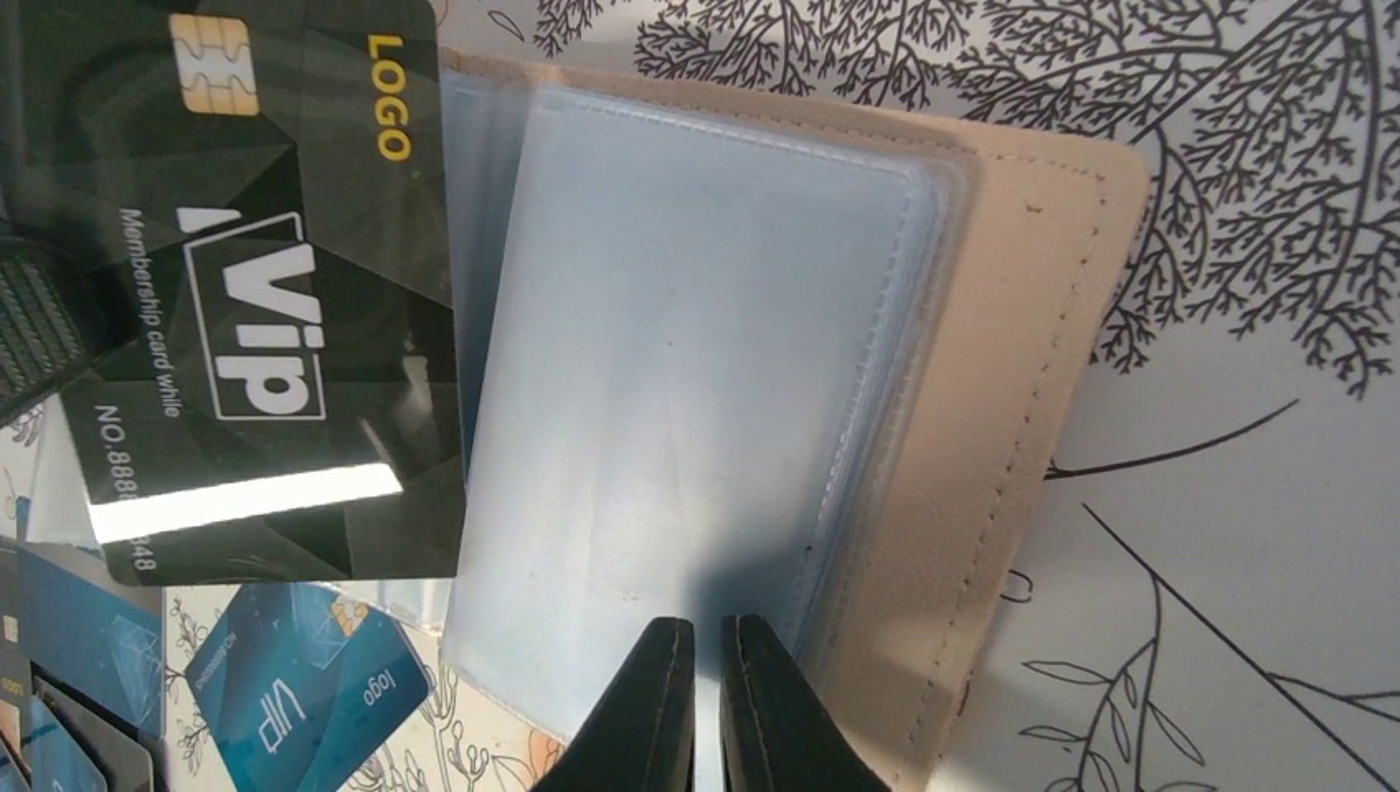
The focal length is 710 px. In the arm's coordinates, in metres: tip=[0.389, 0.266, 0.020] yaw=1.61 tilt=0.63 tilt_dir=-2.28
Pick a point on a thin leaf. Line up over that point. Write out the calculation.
Thin leaf: pixel (1169, 726)
Spot straight below the gripper: (719, 652)
Error right in the image ≈ 0.052 m
Error up in the image ≈ -0.003 m
Image right, in the arm's axes = (cos(yaw), sin(yaw)) = (cos(1.61), sin(1.61)) = (-0.039, 0.999)
Image up, in the arm's axes = (-sin(yaw), cos(yaw)) = (-0.999, -0.039)
Move = error right × image right + error up × image up = 0.052 × (-0.039, 0.999) + (-0.003) × (-0.999, -0.039) = (0.001, 0.052) m
Target = tip + move = (0.389, 0.266) + (0.001, 0.052) = (0.390, 0.318) m
Length of the move = √(0.001² + 0.052²) = 0.052 m
Lined up to begin with (within 0.02 m)? 0.052 ≥ 0.02, so no
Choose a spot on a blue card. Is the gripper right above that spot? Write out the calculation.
Blue card: pixel (304, 675)
Spot straight below the gripper: (719, 652)
Error right in the image ≈ -0.113 m
Error up in the image ≈ -0.031 m
Image right, in the arm's axes = (cos(yaw), sin(yaw)) = (cos(1.61), sin(1.61)) = (-0.039, 0.999)
Image up, in the arm's axes = (-sin(yaw), cos(yaw)) = (-0.999, -0.039)
Move = error right × image right + error up × image up = -0.113 × (-0.039, 0.999) + (-0.031) × (-0.999, -0.039) = (0.035, -0.112) m
Target = tip + move = (0.389, 0.266) + (0.035, -0.112) = (0.424, 0.154) m
Length of the move = √(0.035² + (-0.112)²) = 0.117 m
Lined up (within 0.02 m)? 0.117 ≥ 0.02, so no
